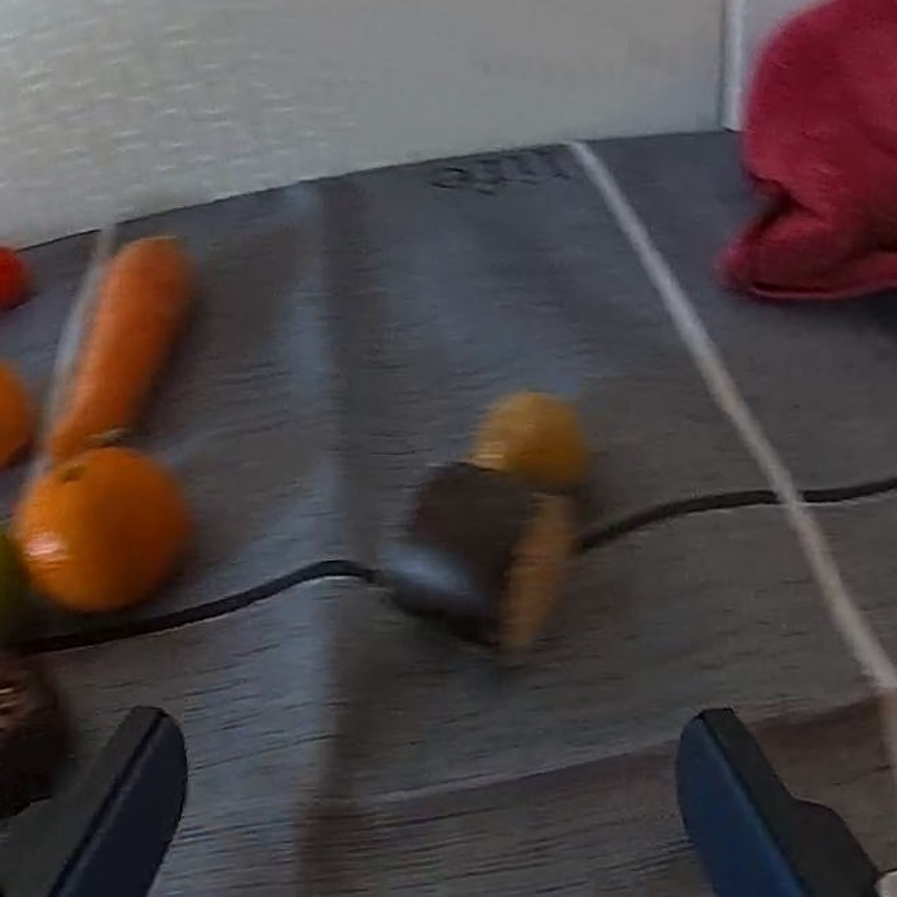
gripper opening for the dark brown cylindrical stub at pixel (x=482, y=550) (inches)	1.2
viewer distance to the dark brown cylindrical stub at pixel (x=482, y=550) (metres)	0.150
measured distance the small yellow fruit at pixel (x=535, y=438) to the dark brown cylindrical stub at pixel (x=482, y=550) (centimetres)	4.1
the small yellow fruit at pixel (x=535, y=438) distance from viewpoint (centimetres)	18.3
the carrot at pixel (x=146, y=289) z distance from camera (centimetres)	24.5
